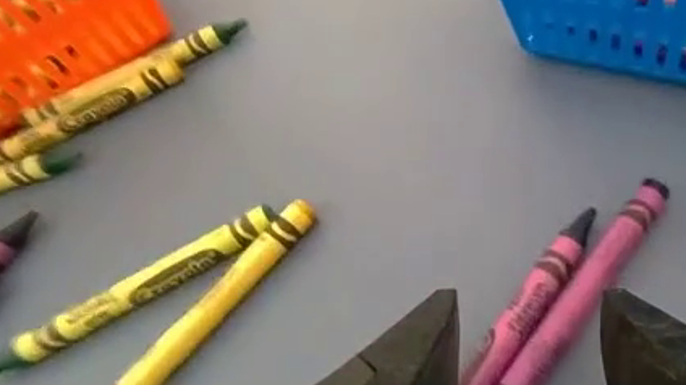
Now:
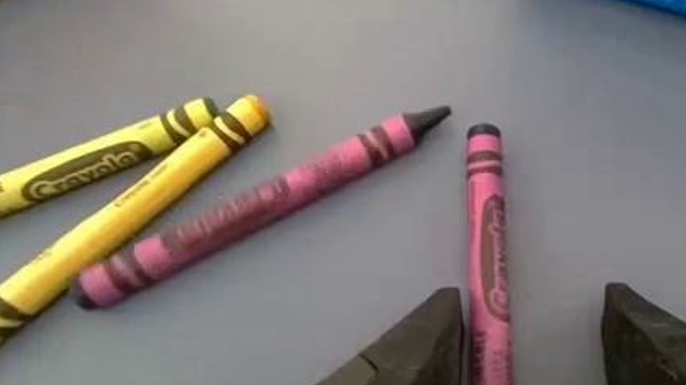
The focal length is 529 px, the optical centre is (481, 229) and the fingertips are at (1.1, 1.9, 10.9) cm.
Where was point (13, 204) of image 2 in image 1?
[124, 309]
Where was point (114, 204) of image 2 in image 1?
[199, 303]
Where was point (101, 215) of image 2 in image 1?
[189, 317]
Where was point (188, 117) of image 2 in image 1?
[251, 223]
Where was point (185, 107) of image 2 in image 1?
[247, 215]
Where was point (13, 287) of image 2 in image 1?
[130, 379]
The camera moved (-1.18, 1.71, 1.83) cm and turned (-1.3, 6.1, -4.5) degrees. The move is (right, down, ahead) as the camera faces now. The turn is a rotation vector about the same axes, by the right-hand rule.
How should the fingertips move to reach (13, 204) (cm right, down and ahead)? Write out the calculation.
Match in image 1: (124, 309)
Lens distortion: small
With the camera's turn undone = (124, 309) rotated by (1.3, -6.1, 4.5) degrees = (31, 270)
Shift in y = 270 − 204 = 66 px
Pixels from centre = 270 − 229 = 41 px
Depth = (focal length × move down − pixels from centre × move ahead) ÷ shift = (529 × 1.71 − 41 × 1.83) ÷ 66 = (904.59 − 75.03) ÷ 66 = 829.56 ÷ 66 = 12.6 cm
Right of the camera ≈ -11.3 cm
Down from the camera ≈ -0.6 cm
Offset = (right, down, depth) − fingertips = (-11.3, -0.6, 12.6) − (1.1, 1.9, 10.9) = (-12.4, -2.5, 1.7) cm
Would the fingertips close on that exact spot? no
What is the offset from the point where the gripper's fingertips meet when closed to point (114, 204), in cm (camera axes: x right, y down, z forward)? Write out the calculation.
Match in image 1: (199, 303)
Lens distortion: small
With the camera's turn undone = (199, 303) rotated by (1.3, -6.1, 4.5) degrees = (118, 269)
Shift in y = 269 − 204 = 65 px
Pixels from centre = 269 − 229 = 40 px
Depth = (focal length × move down − pixels from centre × move ahead) ÷ shift = (529 × 1.71 − 40 × 1.83) ÷ 65 = (904.59 − 73.2) ÷ 65 = 831.39 ÷ 65 = 12.8 cm
Right of the camera = (x − centre x) × depth ÷ focal length = (114 − 481) × 12.8 ÷ 529 = -8.9 cm
Down from the camera = (y − centre y) × depth ÷ focal length = (204 − 229) × 12.8 ÷ 529 = -0.6 cm
Offset = (right, down, depth) − fingertips = (-8.9, -0.6, 12.8) − (1.1, 1.9, 10.9) = (-10.0, -2.5, 1.9) cm
Would the fingertips close on that exact spot? no
